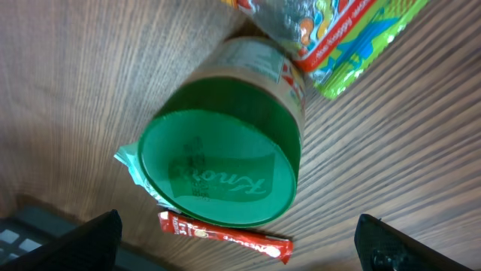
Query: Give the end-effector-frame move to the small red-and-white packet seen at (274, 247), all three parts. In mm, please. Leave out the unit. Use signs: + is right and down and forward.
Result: 38, 147, 116
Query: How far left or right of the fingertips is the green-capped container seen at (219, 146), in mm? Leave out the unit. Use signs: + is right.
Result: -6
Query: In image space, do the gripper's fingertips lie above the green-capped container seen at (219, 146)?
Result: no
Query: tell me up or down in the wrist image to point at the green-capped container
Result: up
